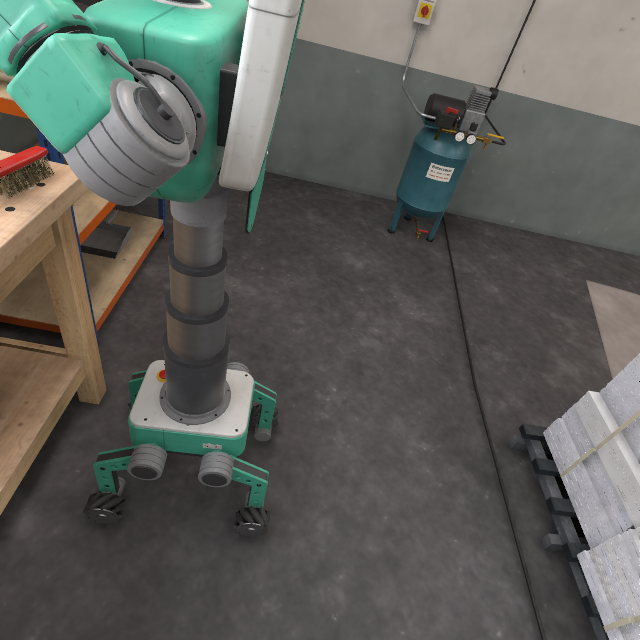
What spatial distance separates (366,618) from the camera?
1.278 m

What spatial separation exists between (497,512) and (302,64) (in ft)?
9.075

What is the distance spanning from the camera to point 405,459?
170.2cm

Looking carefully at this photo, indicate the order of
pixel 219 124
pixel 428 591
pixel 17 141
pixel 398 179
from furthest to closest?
pixel 398 179
pixel 17 141
pixel 428 591
pixel 219 124

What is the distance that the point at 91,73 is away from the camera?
0.409m

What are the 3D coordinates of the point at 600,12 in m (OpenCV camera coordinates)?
(1.641, -1.799, 2.540)

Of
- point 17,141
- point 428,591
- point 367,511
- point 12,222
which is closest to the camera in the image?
point 12,222

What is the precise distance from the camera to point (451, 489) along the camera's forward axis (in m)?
1.647

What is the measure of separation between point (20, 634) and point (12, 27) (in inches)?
53.41

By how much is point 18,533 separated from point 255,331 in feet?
3.685

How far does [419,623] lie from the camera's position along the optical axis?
129.7 centimetres

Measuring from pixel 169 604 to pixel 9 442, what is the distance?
0.629 metres

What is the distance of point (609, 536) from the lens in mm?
1377

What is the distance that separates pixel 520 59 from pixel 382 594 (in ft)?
9.943

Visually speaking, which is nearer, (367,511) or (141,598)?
(141,598)

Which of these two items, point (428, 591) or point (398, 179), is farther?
point (398, 179)

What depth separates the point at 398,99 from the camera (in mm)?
2914

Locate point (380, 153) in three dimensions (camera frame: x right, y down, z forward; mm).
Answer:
(440, -1212, 3160)

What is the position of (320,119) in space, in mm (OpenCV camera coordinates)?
(3, -1399, 3030)

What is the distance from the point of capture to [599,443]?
4.893 feet

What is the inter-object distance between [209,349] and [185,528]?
26.80 inches

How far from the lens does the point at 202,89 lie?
1.756 ft

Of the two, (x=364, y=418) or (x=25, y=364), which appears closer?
(x=25, y=364)
